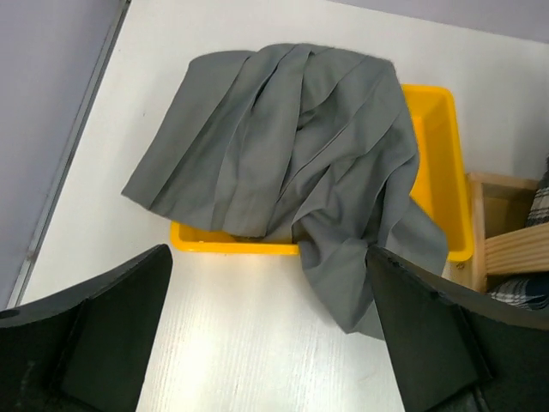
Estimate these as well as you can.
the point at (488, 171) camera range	51 centimetres
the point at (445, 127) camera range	46 centimetres
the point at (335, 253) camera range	37 centimetres
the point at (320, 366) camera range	42 centimetres
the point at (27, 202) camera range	45 centimetres
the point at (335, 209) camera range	41 centimetres
